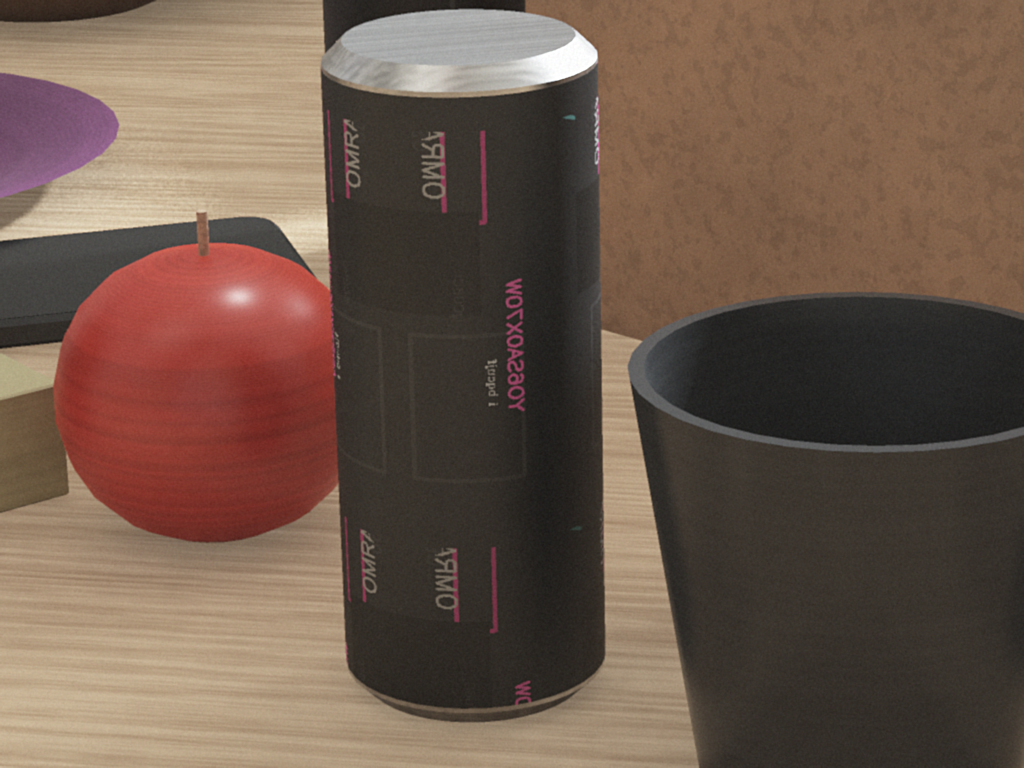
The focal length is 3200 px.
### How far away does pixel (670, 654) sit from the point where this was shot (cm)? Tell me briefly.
Roughly 66.4 cm.

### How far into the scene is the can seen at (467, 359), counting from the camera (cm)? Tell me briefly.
Depth: 60.6 cm.

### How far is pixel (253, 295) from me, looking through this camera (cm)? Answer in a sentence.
That's 70.0 cm.

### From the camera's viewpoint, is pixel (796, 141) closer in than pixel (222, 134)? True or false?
True.

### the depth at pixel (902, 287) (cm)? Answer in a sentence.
I'd say 78.4 cm.

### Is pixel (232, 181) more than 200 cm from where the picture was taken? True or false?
False.

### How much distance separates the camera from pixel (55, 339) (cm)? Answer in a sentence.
It's 85.8 cm away.

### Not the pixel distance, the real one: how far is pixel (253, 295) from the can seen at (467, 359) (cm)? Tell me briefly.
Roughly 10.7 cm in a straight line.

